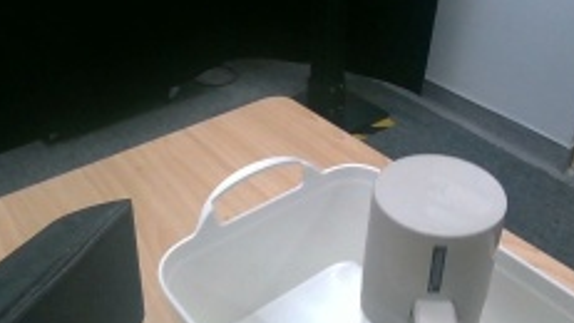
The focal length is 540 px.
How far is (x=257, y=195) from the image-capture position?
1.705ft

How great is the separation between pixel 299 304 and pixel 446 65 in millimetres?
1513

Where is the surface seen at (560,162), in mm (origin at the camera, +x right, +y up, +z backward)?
(806, -3, -1522)

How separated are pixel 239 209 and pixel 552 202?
3.867 feet

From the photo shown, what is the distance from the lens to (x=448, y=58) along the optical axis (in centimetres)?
173.7

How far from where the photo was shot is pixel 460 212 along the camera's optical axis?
211 mm

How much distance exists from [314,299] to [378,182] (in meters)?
0.207

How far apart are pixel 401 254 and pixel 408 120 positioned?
1613 mm

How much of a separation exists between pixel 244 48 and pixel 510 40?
85.5cm

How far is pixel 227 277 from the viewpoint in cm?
36.6

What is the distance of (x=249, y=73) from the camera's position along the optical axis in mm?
2096

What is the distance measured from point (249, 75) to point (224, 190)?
176.5 cm

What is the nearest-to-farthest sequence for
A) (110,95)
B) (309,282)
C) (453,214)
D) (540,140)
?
(453,214) < (309,282) < (540,140) < (110,95)

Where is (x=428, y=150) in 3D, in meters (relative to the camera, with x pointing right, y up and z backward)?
(0.437, 0.034, -1.630)

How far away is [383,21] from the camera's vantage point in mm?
1812

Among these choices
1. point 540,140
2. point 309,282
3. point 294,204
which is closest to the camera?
point 294,204

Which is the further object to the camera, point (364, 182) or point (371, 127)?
point (371, 127)

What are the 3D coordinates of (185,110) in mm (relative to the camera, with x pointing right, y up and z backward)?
(-341, 172, -1893)

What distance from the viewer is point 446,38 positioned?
5.637ft

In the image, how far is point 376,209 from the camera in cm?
22.1

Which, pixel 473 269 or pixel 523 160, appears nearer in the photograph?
pixel 473 269

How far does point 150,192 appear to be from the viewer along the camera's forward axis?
53.2 centimetres
